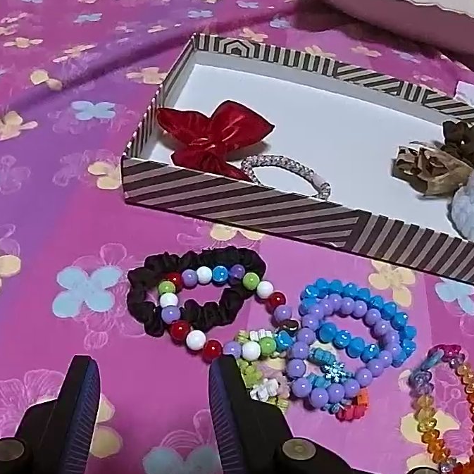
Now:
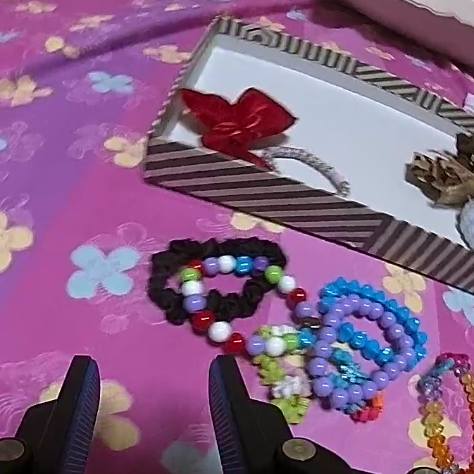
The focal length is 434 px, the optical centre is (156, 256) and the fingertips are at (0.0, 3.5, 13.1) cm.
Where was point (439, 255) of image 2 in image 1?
[425, 246]
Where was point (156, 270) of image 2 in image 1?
[134, 285]
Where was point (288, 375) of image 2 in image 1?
[266, 377]
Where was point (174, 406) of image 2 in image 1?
[155, 413]
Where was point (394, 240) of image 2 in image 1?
[376, 236]
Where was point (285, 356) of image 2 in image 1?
[264, 359]
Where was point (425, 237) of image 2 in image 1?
[406, 229]
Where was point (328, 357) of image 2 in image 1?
[308, 358]
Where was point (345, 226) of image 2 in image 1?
[326, 227]
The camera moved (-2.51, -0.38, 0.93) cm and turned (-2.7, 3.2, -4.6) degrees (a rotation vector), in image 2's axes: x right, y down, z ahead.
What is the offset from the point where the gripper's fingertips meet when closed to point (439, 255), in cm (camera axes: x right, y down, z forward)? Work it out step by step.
In image 1: (425, 246)
Lens distortion: too large to triangulate
Depth by eye ≈ 23.5 cm
Right of the camera ≈ 18.1 cm
Down from the camera ≈ -0.1 cm
Offset = (right, down, depth) - fingertips = (18.1, -0.1, 23.5) - (0.0, 3.5, 13.1) = (18.1, -3.6, 10.4) cm
Between the fingers? no
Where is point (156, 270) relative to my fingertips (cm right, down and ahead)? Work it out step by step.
In image 1: (134, 285)
Lens distortion: small
Without the rotation = (134, 285) rotated by (2.7, -3.2, 4.6) degrees = (108, 262)
Parallax in x = 108 - 156 = -48 px
Pixels from centre = 108 - 156 = -48 px
Depth = (focal length × move right - pixels from centre × move ahead) / parallax = (434 × (-2.51) - (-48) × 0.93) / (-48) = (-1089.34 - (-44.64)) / (-48) = -1044.7 / (-48) = 21.8 cm
Right of the camera = (x - centre x) × depth / focal length = (156 - 156) × 21.8 / 434 = 0.0 cm
Down from the camera = (y - centre y) × depth / focal length = (270 - 256) × 21.8 / 434 = 0.7 cm
Offset = (right, down, depth) - fingertips = (0.0, 0.7, 21.8) - (0.0, 3.5, 13.1) = (0.0, -2.8, 8.7) cm
Between the fingers? no
